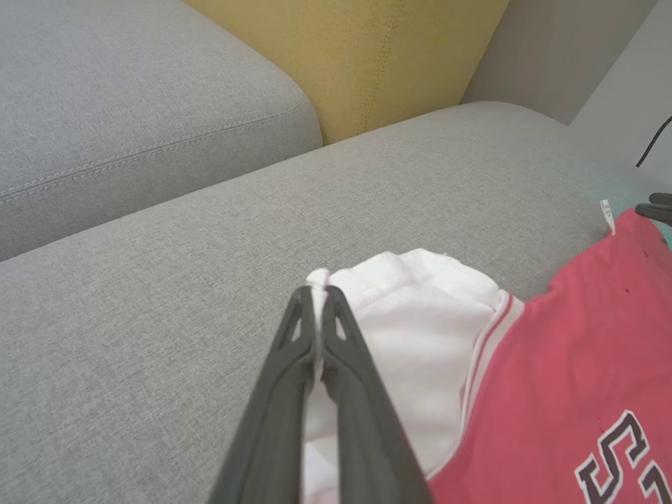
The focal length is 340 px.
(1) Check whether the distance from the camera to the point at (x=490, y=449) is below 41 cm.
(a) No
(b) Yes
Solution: (b) Yes
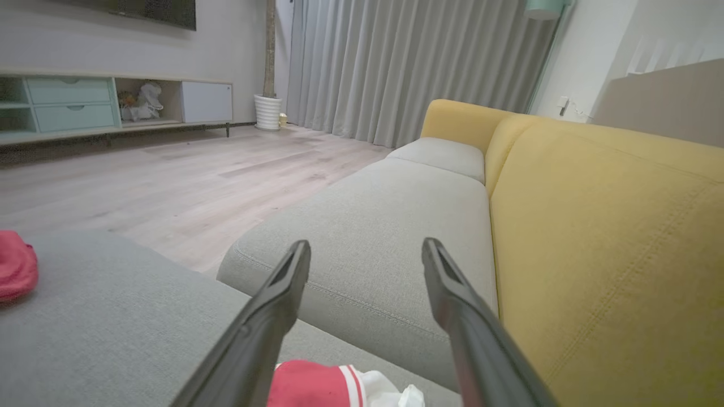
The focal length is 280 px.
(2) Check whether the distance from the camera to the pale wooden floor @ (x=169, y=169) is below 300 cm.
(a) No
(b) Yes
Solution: (b) Yes
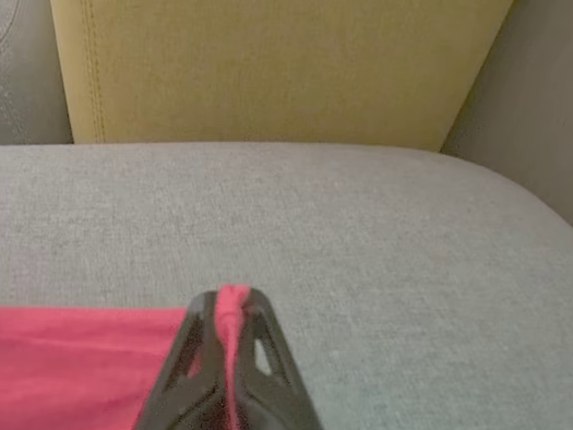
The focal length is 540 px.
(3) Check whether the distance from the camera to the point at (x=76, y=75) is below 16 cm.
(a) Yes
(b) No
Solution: (b) No
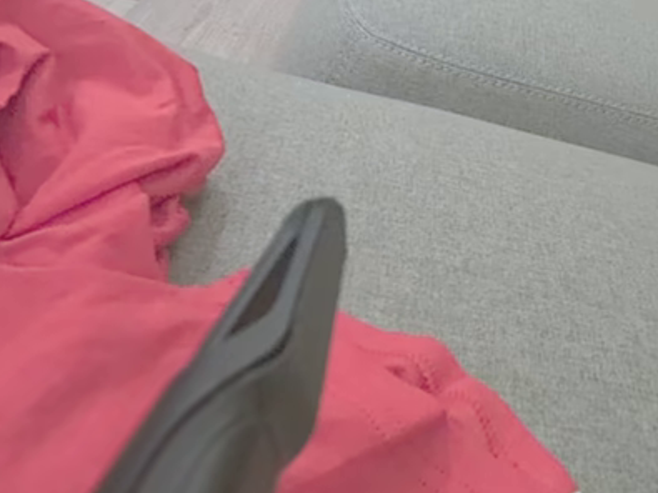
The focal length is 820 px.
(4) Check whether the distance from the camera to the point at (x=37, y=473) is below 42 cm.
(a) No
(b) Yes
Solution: (b) Yes
